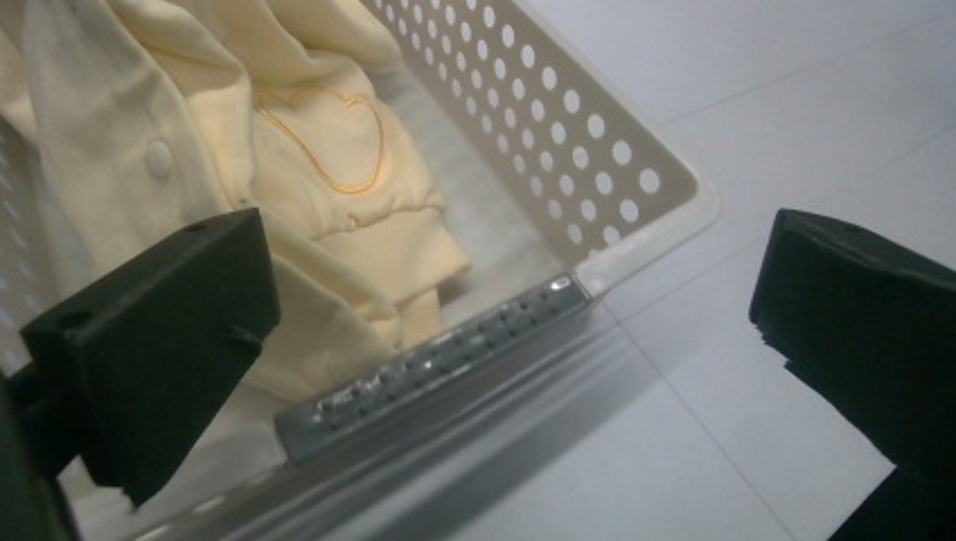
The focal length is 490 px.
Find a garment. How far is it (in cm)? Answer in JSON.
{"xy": [280, 183], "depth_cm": 16.8}
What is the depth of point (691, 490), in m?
0.183
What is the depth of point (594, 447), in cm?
18.7
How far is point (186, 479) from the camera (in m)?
0.080
